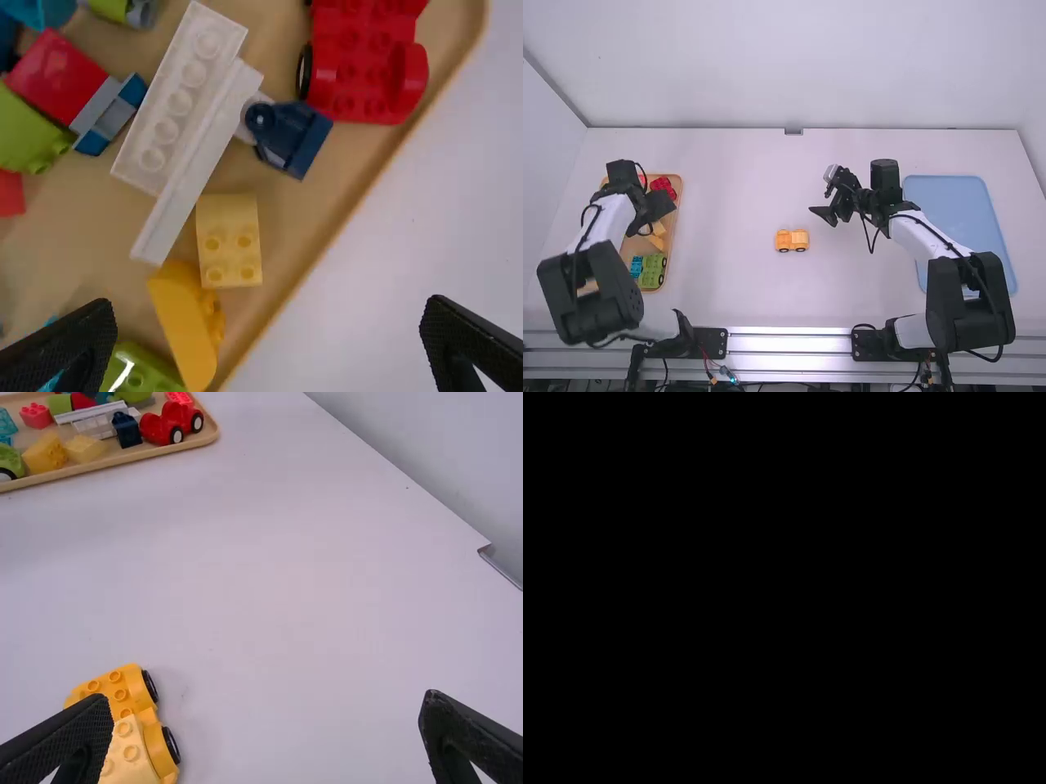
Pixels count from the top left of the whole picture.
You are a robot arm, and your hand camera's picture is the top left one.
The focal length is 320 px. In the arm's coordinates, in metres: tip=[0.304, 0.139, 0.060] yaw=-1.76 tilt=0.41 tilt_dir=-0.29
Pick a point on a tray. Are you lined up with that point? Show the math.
Tray: pixel (315, 233)
Where the gripper would land: (263, 259)
Error right in the picture ~ 0.030 m
Error up in the picture ~ 0.011 m
Picture right, in the arm's axes = (cos(yaw), sin(yaw)) = (cos(-1.76), sin(-1.76)) = (-0.188, -0.982)
Picture up, in the arm's axes = (-sin(yaw), cos(yaw)) = (0.982, -0.188)
Move = error right * picture right + error up * picture up = 0.030 * (-0.188, -0.982) + 0.011 * (0.982, -0.188) = (0.005, -0.032) m
Target = tip + move = (0.304, 0.139) + (0.005, -0.032) = (0.309, 0.107) m
Length of the move = sqrt(0.005**2 + (-0.032)**2) = 0.032 m
Lined up (within 0.02 m)? 0.032 >= 0.02, so no
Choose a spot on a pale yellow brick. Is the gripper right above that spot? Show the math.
Pale yellow brick: pixel (229, 241)
Where the gripper would land: (263, 259)
Error right in the picture ~ -0.017 m
Error up in the picture ~ 0.010 m
Picture right, in the arm's axes = (cos(yaw), sin(yaw)) = (cos(-1.76), sin(-1.76)) = (-0.188, -0.982)
Picture up, in the arm's axes = (-sin(yaw), cos(yaw)) = (0.982, -0.188)
Move = error right * picture right + error up * picture up = -0.017 * (-0.188, -0.982) + 0.010 * (0.982, -0.188) = (0.013, 0.015) m
Target = tip + move = (0.304, 0.139) + (0.013, 0.015) = (0.317, 0.154) m
Length of the move = sqrt(0.013**2 + 0.015**2) = 0.01985 m
Lined up (within 0.02 m)? 0.01985 < 0.02, so yes
